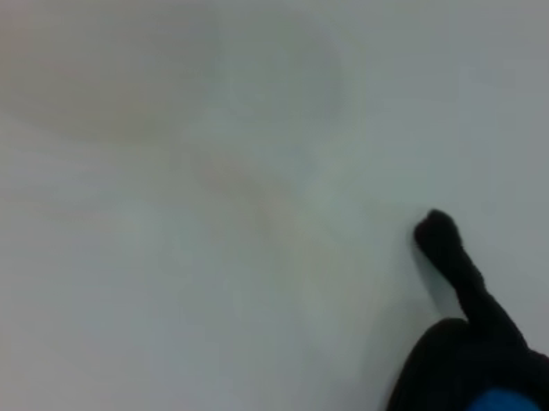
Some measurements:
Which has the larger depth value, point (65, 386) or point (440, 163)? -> point (440, 163)
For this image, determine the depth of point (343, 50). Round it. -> about 23 centimetres
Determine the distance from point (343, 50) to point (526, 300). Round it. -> about 8 centimetres
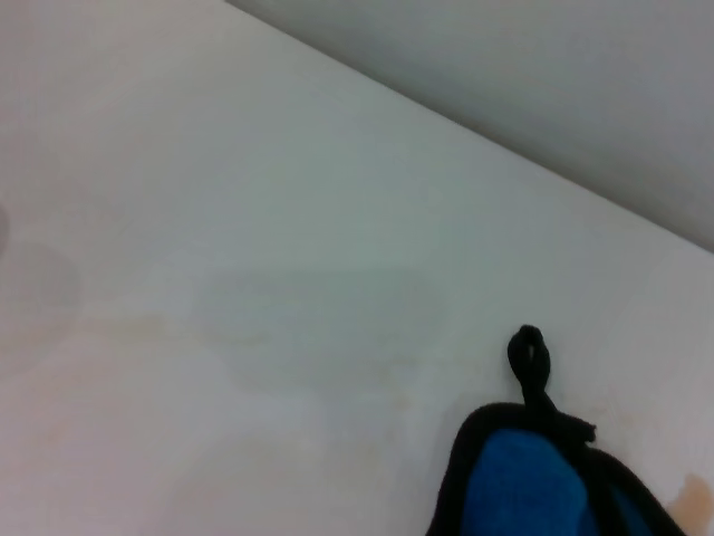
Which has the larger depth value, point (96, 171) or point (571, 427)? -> point (96, 171)
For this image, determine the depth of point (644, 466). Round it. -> about 24 centimetres
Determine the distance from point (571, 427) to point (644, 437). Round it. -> about 3 centimetres
